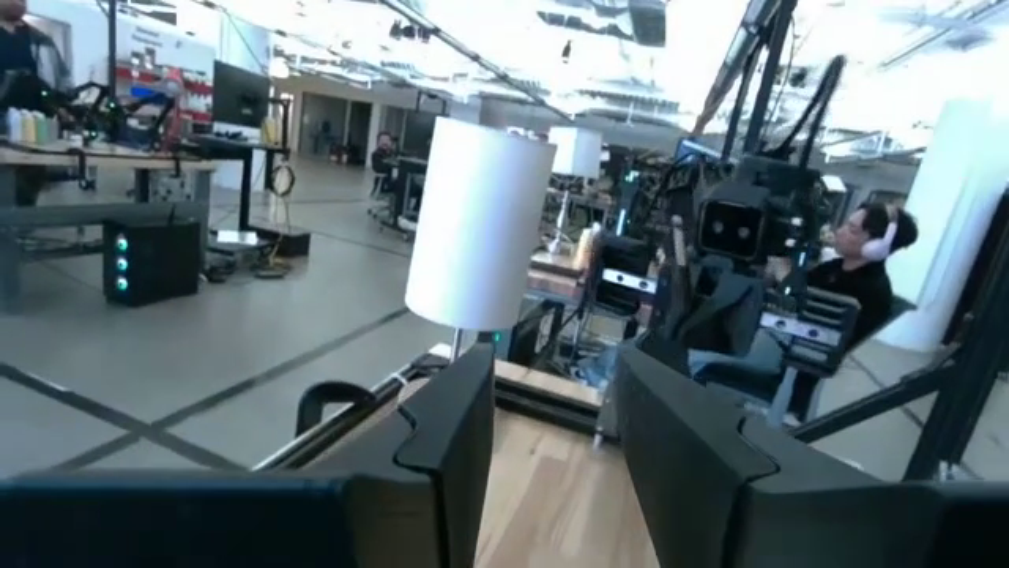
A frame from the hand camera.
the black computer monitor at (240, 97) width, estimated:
411 millimeters.
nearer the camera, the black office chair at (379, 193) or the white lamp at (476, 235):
The white lamp.
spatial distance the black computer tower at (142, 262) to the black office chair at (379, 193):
2879 millimeters.
